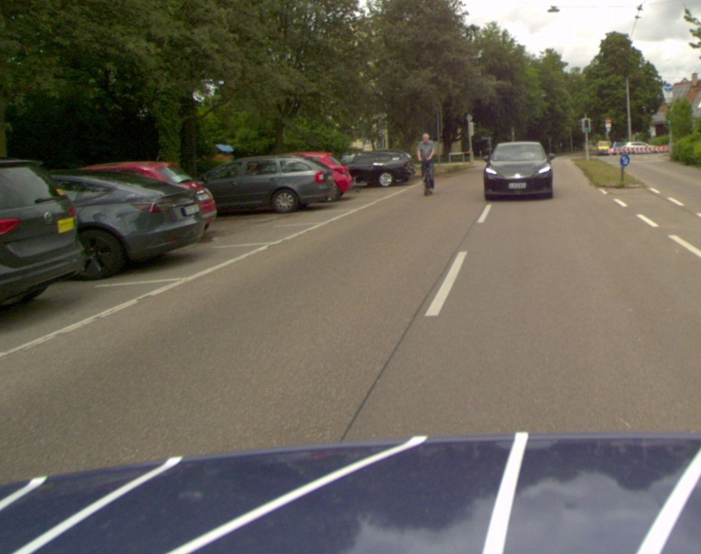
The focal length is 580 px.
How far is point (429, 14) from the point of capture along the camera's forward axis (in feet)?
85.4

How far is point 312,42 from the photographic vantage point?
21411 mm

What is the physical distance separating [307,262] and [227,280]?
119cm

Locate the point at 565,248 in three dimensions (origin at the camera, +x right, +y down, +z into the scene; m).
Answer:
(3.29, -0.34, 8.60)

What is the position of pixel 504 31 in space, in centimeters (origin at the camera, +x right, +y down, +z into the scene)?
(1986, -3223, 7159)

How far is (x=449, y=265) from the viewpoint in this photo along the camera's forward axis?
7984 millimetres

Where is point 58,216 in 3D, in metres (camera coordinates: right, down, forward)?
(-2.95, -0.73, 7.35)

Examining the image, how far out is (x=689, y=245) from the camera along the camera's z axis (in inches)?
312

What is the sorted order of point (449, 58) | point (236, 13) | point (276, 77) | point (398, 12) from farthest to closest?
point (398, 12) > point (449, 58) > point (276, 77) > point (236, 13)

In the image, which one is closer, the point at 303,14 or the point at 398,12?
the point at 303,14

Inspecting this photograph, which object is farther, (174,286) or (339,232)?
(339,232)

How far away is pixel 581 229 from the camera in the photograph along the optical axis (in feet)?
33.4

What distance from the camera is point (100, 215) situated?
8656 mm

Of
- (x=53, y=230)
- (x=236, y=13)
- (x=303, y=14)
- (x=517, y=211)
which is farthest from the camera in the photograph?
(x=303, y=14)

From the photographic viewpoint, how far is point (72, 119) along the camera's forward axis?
71.0 ft

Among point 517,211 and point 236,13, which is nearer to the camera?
point 517,211

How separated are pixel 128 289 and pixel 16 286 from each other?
218cm

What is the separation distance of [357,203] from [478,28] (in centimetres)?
5972

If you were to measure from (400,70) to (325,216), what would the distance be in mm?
14759

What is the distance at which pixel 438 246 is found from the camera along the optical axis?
9.47 metres

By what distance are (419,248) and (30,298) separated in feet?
16.0

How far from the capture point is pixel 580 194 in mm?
15993

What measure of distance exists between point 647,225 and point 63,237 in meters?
8.74
